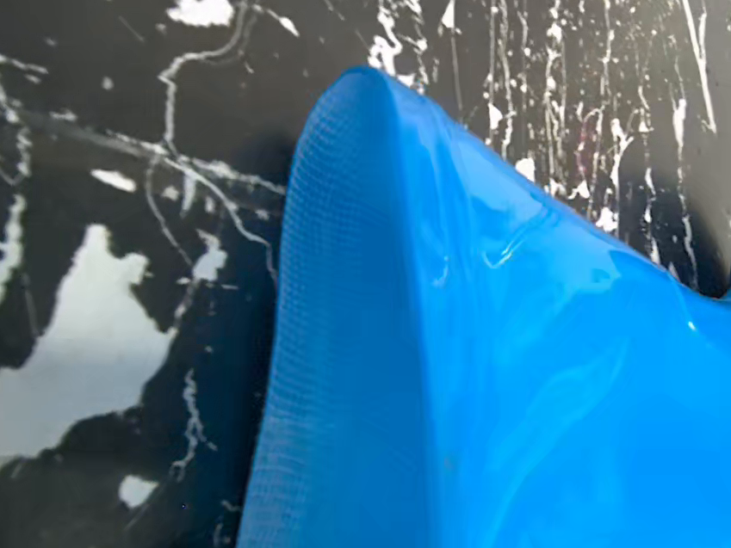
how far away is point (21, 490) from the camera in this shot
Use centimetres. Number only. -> 10.5
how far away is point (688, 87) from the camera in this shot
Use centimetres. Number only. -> 29.5
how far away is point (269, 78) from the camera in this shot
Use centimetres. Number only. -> 14.6
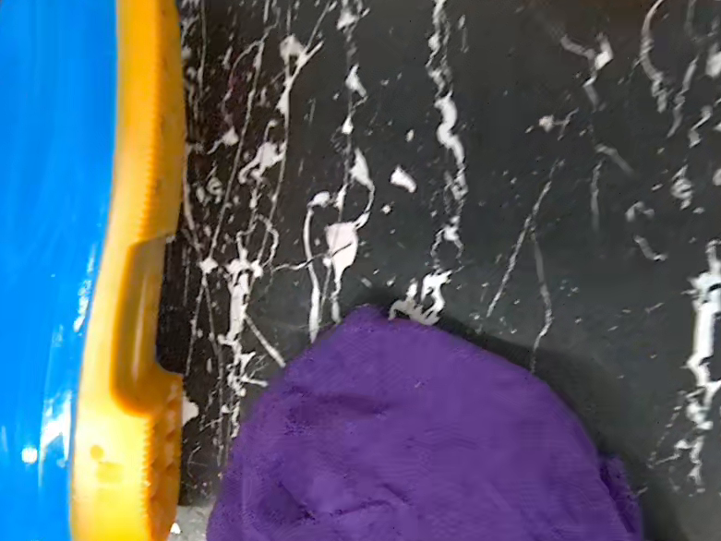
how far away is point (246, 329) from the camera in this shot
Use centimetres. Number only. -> 27.6
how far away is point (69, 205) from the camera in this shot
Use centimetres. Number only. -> 20.0
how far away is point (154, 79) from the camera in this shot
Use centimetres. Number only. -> 19.9
